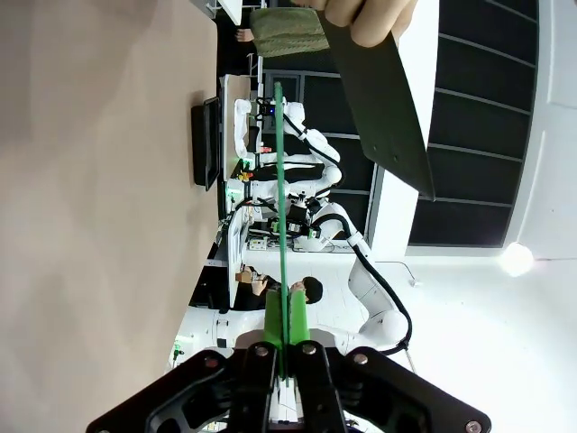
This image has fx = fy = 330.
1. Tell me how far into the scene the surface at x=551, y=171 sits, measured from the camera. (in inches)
163.2 in
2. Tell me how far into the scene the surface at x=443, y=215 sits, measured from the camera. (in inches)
209.0 in
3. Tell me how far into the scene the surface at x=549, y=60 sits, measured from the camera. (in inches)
145.1 in
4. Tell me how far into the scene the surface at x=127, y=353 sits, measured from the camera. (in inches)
13.7 in
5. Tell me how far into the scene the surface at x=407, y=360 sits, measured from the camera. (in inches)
134.0 in
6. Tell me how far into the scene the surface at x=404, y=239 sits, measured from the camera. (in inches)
204.8 in
